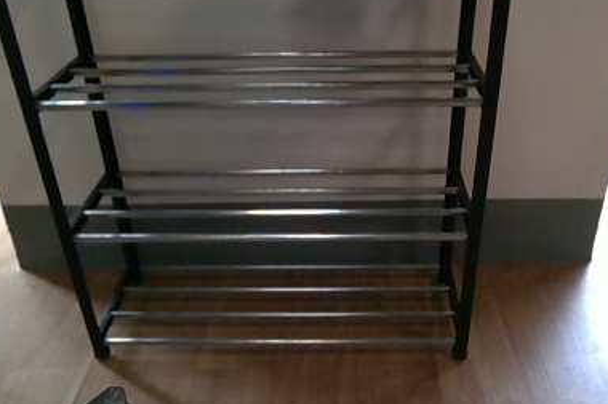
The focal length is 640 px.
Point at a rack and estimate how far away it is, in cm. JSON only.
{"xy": [423, 296], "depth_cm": 99.6}
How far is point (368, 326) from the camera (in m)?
0.933
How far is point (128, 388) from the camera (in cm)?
81.9
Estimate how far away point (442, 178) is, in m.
1.008
